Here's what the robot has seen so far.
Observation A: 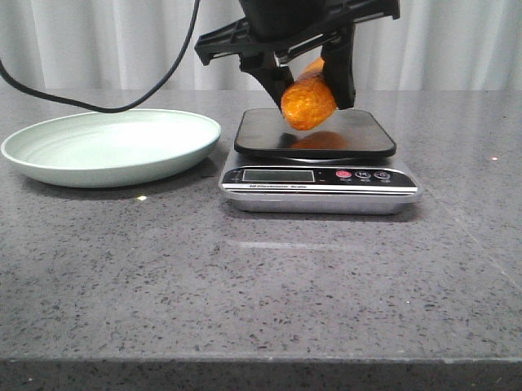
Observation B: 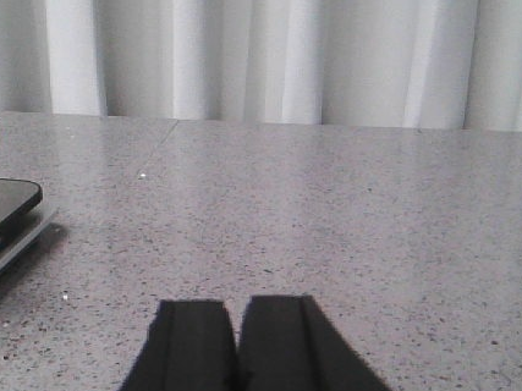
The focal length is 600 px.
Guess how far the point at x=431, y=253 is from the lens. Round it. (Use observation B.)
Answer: 40 centimeters
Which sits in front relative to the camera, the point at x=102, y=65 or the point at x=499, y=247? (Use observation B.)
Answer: The point at x=499, y=247
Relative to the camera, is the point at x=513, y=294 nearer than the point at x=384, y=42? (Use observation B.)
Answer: Yes
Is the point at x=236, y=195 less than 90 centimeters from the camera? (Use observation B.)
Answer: Yes
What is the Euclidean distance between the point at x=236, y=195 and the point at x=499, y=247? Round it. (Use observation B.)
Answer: 19 centimeters
